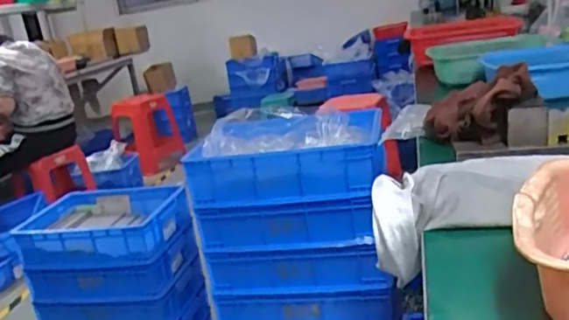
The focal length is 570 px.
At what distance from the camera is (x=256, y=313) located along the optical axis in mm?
1245

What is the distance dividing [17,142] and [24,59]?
14.95 inches

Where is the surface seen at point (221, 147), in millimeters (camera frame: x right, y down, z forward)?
(-140, -28, 1262)

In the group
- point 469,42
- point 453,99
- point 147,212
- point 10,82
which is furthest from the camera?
point 10,82

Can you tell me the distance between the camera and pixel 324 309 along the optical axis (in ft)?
4.044

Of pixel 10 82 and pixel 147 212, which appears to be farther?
pixel 10 82

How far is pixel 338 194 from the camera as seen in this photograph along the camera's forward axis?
1122 mm

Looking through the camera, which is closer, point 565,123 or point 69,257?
point 565,123

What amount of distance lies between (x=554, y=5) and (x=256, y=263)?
1.740 metres

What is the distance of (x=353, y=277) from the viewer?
3.849ft

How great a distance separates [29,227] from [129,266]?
302mm

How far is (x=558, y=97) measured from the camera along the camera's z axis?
1082 mm

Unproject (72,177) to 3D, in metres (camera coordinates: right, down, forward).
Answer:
(-1.004, 0.085, 2.698)

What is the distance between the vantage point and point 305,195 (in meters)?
1.141

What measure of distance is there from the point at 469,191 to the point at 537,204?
142 millimetres

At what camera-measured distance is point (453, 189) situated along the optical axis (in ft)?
2.062

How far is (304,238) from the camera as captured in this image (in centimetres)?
117.3

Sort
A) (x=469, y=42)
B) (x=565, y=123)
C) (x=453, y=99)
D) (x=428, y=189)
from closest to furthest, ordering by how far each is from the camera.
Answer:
(x=428, y=189), (x=565, y=123), (x=453, y=99), (x=469, y=42)

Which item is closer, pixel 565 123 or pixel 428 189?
pixel 428 189

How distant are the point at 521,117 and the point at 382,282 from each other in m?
0.485

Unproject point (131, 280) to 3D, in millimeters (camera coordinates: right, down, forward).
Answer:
(-389, 307, 1453)

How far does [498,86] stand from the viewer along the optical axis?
2.702 ft

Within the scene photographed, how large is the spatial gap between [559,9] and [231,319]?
178.2 cm
